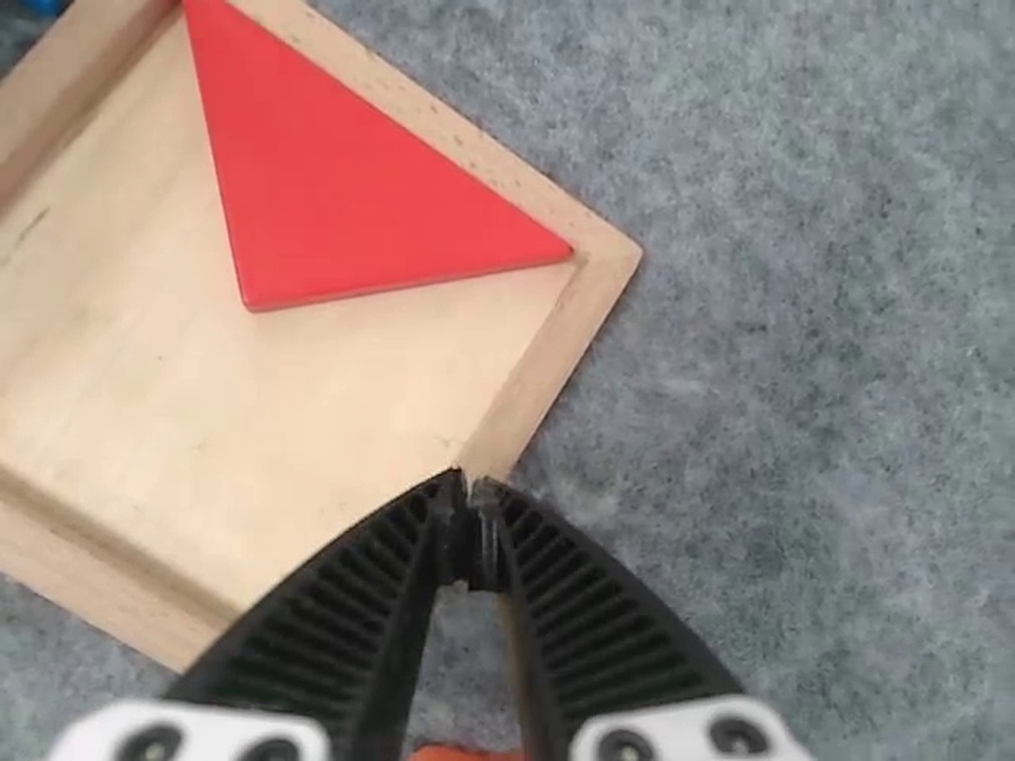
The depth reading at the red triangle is 14.6 centimeters.
